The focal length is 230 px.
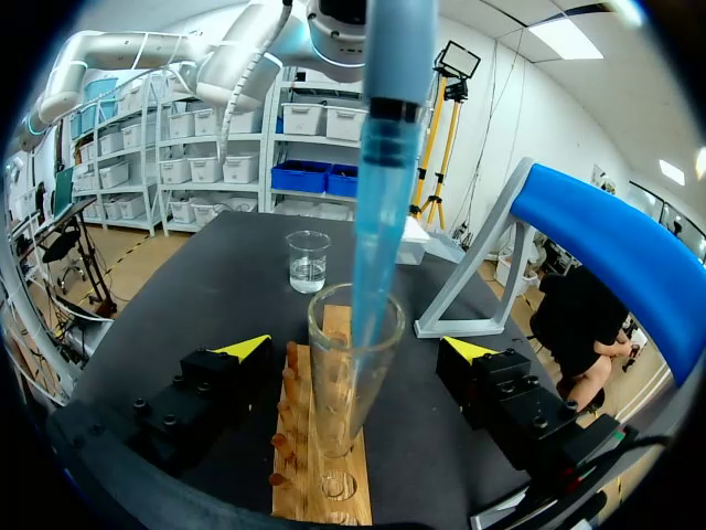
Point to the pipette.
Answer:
(392, 99)

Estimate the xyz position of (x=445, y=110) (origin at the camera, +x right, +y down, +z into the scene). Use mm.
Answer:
(849, -1431, 1821)

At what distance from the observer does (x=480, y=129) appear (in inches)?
75.64

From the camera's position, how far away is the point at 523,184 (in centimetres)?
20.4

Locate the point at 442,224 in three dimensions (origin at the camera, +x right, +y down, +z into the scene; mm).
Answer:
(777, -306, 2016)

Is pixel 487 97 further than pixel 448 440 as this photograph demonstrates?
Yes

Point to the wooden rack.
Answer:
(321,486)

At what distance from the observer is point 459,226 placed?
2.463 m

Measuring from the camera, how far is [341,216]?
2.016 m

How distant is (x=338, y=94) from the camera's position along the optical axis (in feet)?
5.245

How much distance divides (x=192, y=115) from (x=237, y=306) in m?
2.068

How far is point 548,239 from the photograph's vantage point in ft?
7.714

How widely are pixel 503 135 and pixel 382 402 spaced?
9.206 feet

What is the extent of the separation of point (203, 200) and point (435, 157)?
2.283 meters

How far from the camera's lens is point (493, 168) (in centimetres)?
214.5

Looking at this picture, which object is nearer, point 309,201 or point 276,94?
point 276,94

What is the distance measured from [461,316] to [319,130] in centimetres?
164.5

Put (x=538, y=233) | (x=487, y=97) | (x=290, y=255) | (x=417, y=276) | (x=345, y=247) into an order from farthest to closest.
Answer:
(x=538, y=233) → (x=487, y=97) → (x=345, y=247) → (x=417, y=276) → (x=290, y=255)

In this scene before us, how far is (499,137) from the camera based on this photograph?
196.4 centimetres

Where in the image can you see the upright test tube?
[351,381]
